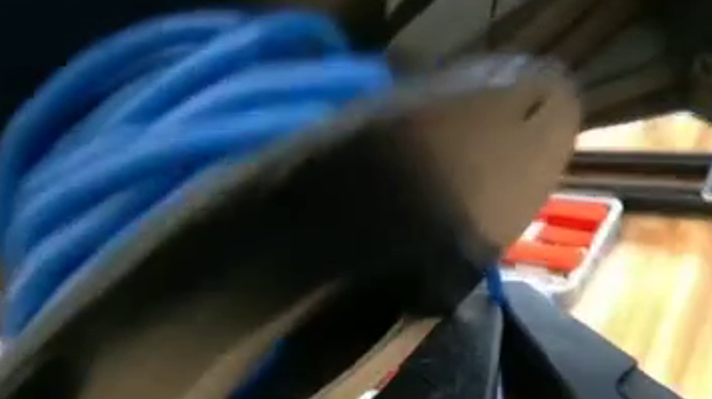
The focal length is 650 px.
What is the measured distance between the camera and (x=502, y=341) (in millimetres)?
85

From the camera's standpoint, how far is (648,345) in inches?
15.90

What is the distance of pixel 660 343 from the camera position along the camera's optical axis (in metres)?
0.402

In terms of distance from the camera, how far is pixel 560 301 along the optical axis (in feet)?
1.467

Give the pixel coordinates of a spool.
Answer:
[179,143]

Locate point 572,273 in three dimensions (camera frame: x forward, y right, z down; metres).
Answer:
(0.457, 0.158, 0.054)

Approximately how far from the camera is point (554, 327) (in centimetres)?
8.2

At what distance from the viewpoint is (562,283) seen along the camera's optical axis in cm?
45.2

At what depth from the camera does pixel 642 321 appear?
42.2 centimetres

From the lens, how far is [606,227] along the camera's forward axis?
48.1 centimetres
